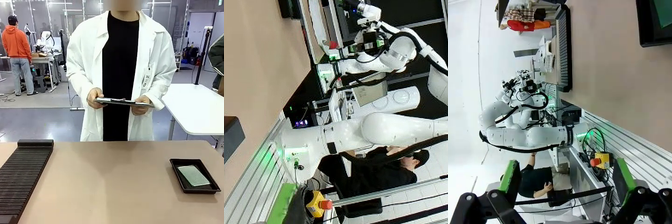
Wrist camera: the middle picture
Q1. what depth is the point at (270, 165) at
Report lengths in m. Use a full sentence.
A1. The photo places the point at (270, 165) at a depth of 0.94 metres.

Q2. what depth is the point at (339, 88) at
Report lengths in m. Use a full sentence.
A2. The photo places the point at (339, 88) at a depth of 2.59 metres.

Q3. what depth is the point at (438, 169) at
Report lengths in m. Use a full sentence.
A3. The photo places the point at (438, 169) at a depth of 4.44 metres.

